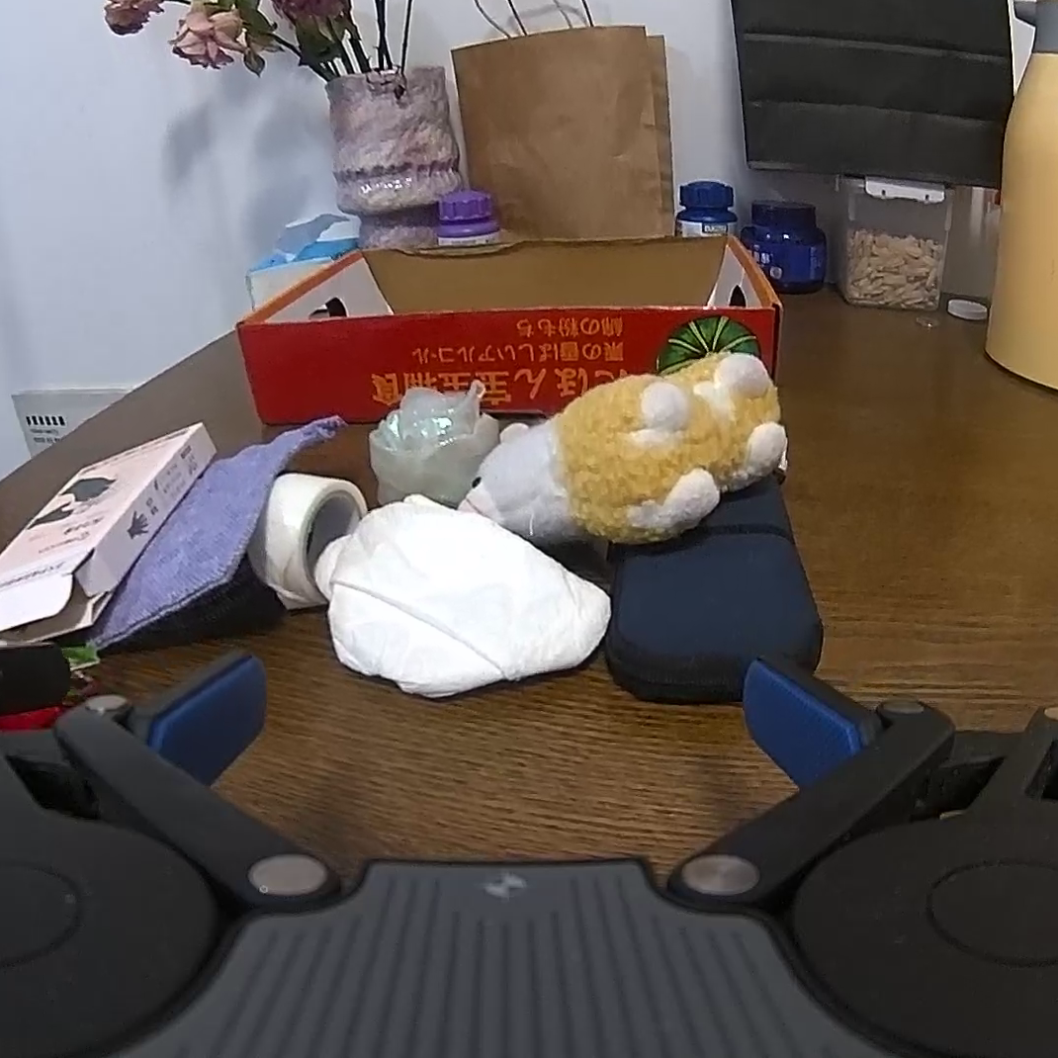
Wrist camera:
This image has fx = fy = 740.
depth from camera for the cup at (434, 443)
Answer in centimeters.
31.0cm
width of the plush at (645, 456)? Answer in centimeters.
5.7cm
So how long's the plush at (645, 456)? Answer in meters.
0.131m
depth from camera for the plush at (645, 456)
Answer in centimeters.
23.9cm
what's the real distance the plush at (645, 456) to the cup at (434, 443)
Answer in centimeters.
10.4cm
